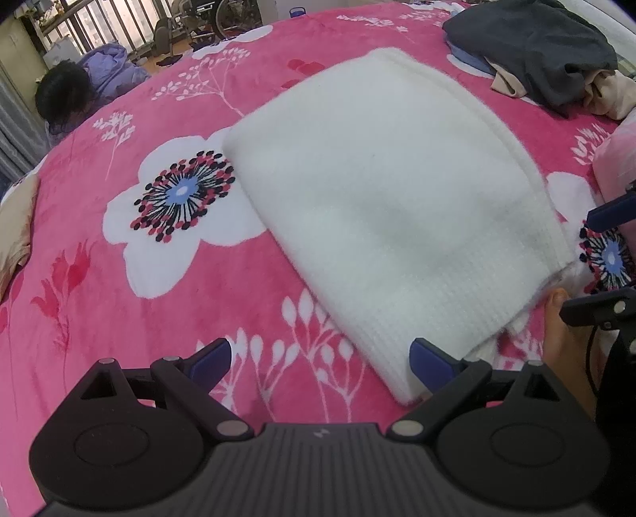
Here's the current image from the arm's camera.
Q: Where in the image do you see the white knitted sweater, and how far from the camera (in inches)?
A: (390, 199), 7.9 inches
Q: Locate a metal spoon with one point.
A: not in the image
